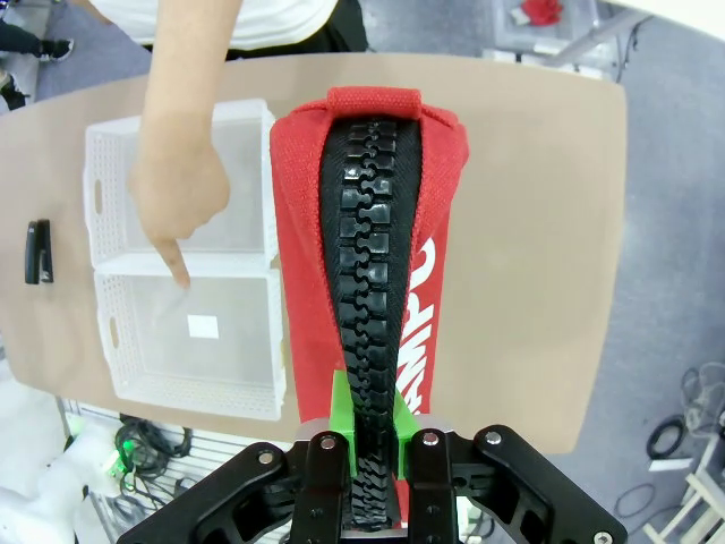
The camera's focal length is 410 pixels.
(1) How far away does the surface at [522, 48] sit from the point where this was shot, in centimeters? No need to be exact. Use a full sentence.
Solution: The surface at [522, 48] is at a depth of 121 cm.
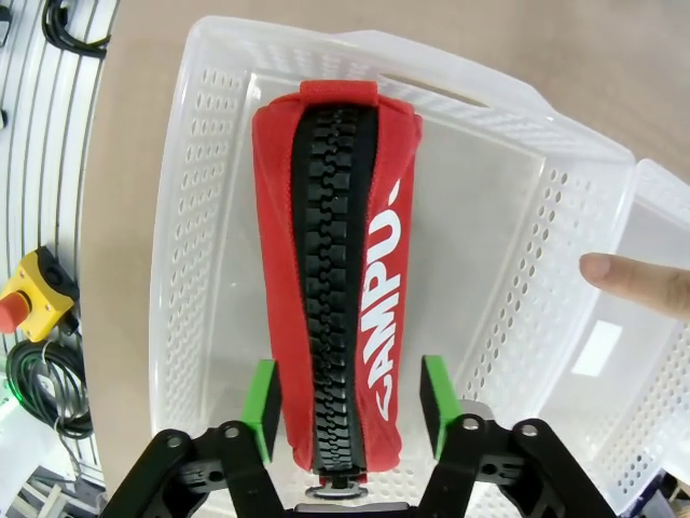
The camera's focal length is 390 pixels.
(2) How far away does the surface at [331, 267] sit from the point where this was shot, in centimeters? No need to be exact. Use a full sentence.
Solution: The surface at [331, 267] is at a depth of 13 cm.
